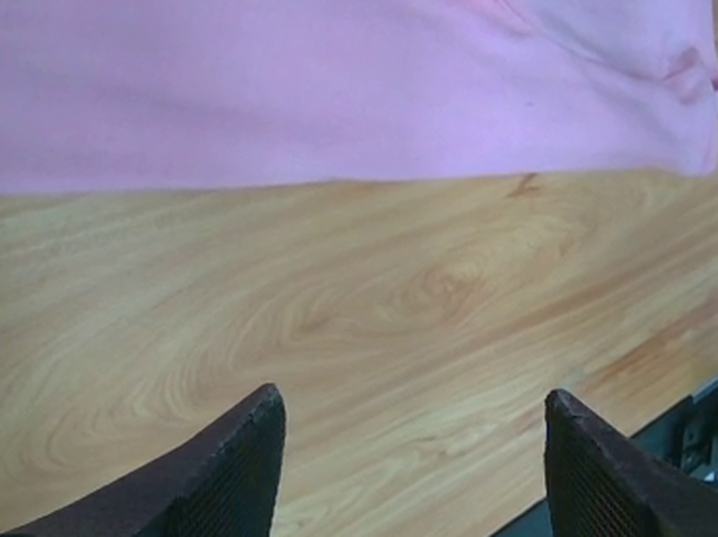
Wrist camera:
[INFO] lateral gap to the pink shirt at (174, 12) (mm; use signs: + is right): -77
